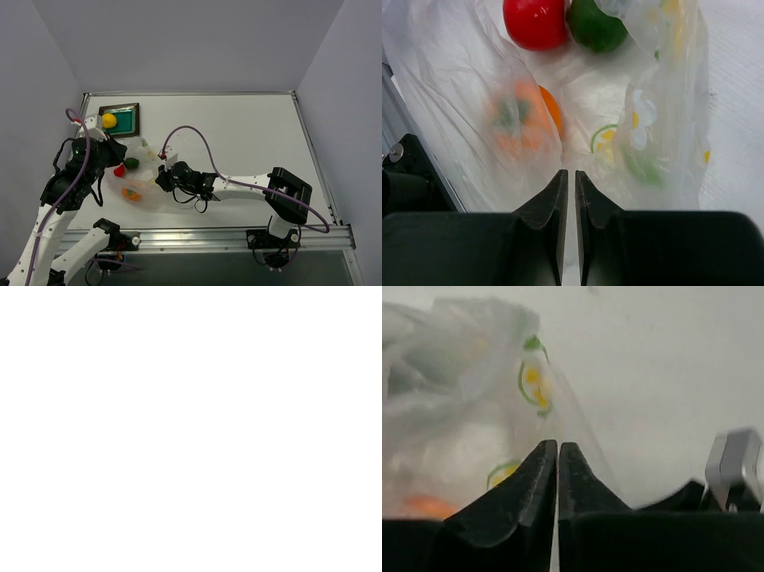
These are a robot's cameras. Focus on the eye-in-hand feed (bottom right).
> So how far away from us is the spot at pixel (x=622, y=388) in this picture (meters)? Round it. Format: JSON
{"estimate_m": 0.51}
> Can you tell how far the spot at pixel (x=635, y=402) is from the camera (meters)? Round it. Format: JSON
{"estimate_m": 0.51}
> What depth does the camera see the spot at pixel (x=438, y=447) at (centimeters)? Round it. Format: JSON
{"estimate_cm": 42}
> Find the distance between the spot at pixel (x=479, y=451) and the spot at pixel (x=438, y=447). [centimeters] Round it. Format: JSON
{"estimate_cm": 4}
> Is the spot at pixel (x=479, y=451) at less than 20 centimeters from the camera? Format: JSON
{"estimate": false}
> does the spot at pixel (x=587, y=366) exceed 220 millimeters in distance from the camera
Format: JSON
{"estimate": true}
